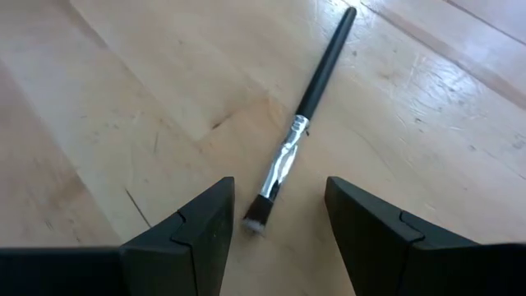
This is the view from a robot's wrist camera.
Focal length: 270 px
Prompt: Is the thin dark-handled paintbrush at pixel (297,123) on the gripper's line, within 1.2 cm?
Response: no

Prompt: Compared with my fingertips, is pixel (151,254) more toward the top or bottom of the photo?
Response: bottom

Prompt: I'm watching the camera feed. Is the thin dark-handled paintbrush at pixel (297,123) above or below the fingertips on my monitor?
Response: above

